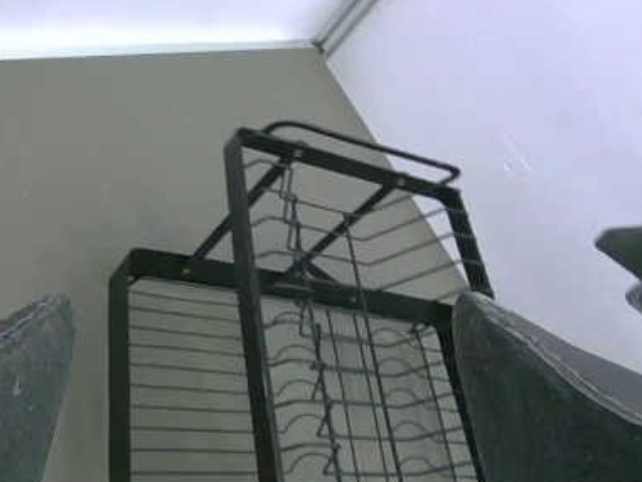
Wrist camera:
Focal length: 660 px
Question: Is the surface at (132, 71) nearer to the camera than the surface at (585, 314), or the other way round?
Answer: The surface at (132, 71)

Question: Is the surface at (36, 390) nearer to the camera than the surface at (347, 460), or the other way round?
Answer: The surface at (36, 390)

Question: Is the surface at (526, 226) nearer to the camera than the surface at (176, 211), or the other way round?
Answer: The surface at (176, 211)

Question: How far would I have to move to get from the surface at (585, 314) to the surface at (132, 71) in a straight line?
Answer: 646 millimeters

